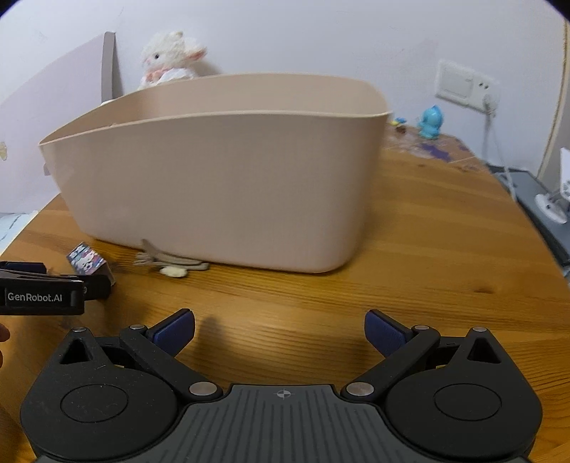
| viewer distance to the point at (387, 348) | 103 millimeters |
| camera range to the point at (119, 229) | 188 millimeters |
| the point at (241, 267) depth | 200 millimeters |
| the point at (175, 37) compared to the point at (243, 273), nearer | the point at (243, 273) |
